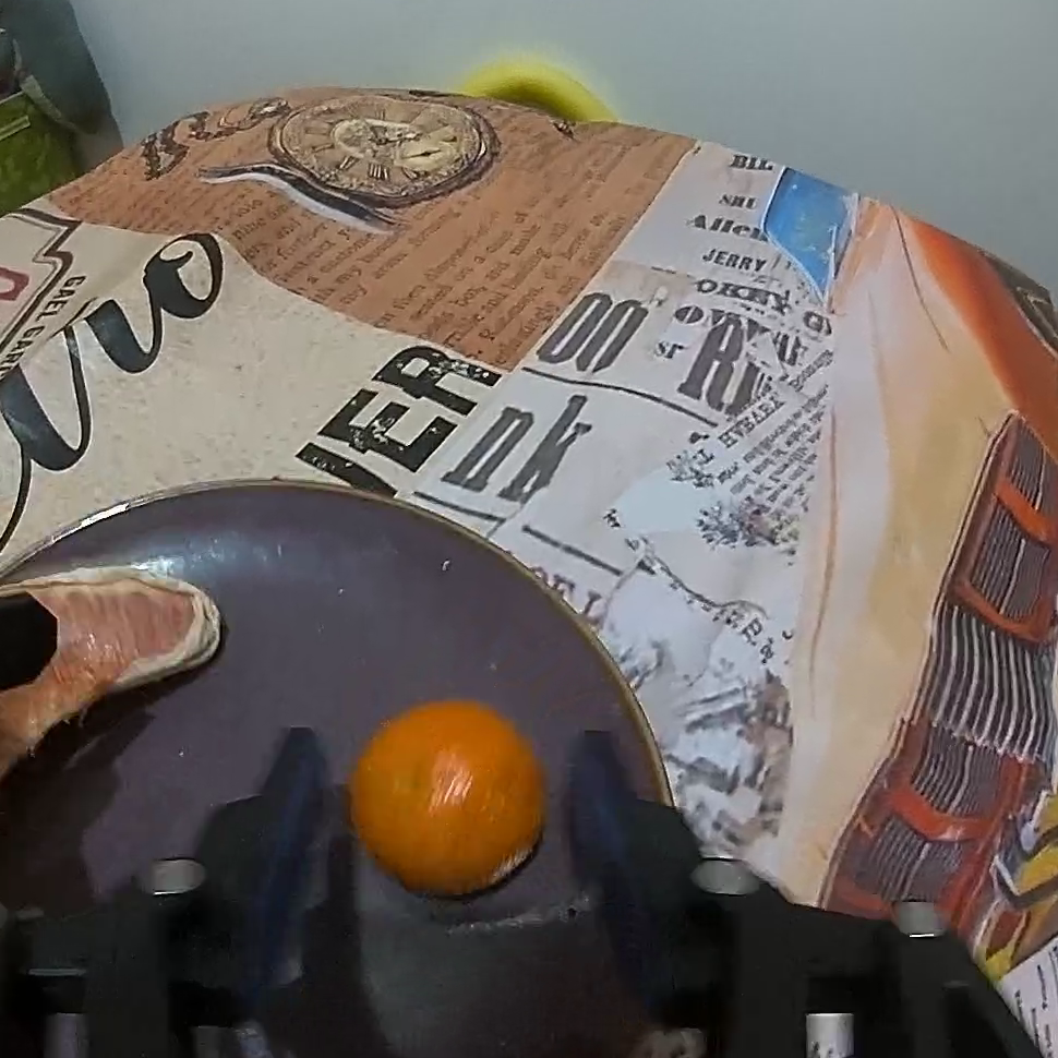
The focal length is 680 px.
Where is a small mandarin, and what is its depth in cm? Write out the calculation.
Location: (447, 781)
Edges: (379, 728), (517, 866)
Apparent size = √((517 − 379)² + (866 − 728)²) = 195 px
Actual size ≈ 3.6 cm
Distance = focal length × actual size ÷ apparent size = 680 × 3.6 ÷ 195 = 12.6 cm
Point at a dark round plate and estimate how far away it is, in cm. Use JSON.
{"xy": [435, 1053], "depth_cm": 10.7}
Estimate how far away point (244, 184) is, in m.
0.286
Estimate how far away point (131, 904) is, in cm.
7.0
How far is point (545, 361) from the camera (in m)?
0.242
